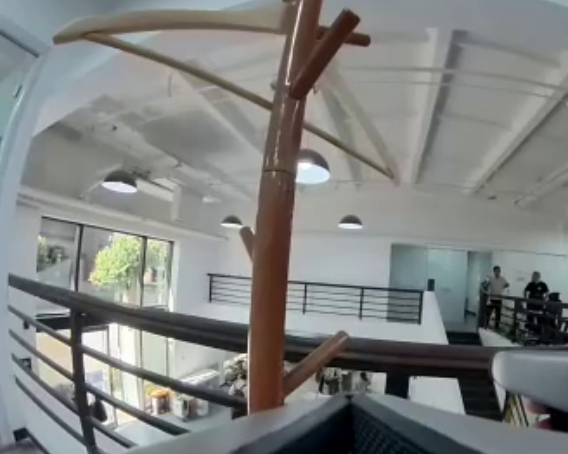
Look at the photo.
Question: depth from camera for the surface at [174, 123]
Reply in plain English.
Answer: It's about 406cm away.

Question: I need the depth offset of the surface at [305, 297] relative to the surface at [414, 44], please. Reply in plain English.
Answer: by 373cm

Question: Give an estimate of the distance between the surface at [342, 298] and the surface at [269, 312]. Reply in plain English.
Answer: approx 592cm

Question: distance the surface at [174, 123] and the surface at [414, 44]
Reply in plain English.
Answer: Straight line: 349cm.

